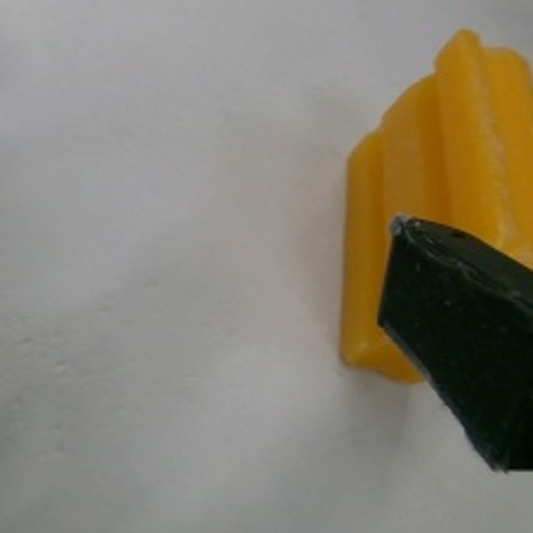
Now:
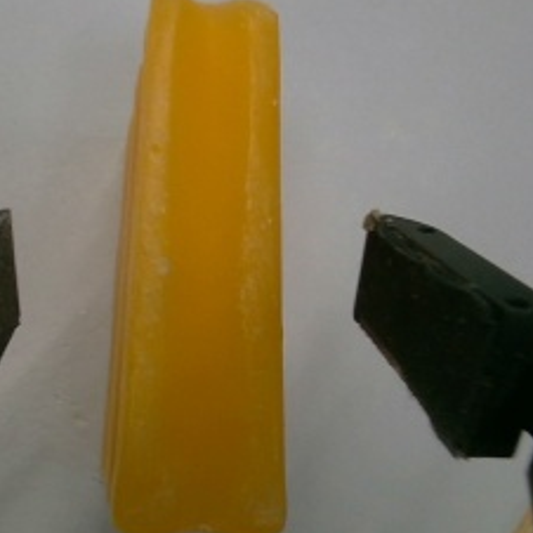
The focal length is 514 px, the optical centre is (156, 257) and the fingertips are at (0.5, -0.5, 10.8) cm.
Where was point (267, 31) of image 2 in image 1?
[523, 67]
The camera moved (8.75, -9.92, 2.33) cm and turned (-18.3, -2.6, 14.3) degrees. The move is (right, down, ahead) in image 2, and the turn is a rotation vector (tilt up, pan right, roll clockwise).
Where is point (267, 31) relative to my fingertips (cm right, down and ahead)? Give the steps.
Same point in image 1: (523, 67)
Lens distortion: small
With the camera's turn undone = (523, 67) rotated by (18.3, 2.6, -14.3) degrees = (556, -289)
Disparity in y = -289 − 31 = -320 px
Pixels from centre = -289 − 257 = -546 px
Depth = (focal length × move down − pixels from centre × move ahead) / disparity = (514 × (-9.92) − (-546) × 2.33) / (-320) = (-5098.88 − (-1272.18)) / (-320) = -3826.7 / (-320) = 12.0 cm
Right of the camera = (x − centre x) × depth / focal length = (267 − 156) × 12.0 / 514 = 2.6 cm
Down from the camera = (y − centre y) × depth / focal length = (31 − 257) × 12.0 / 514 = -5.3 cm
Offset = (right, down, depth) − fingertips = (2.6, -5.3, 12.0) − (0.5, -0.5, 10.8) = (2.1, -4.8, 1.2) cm
Between the fingers? no
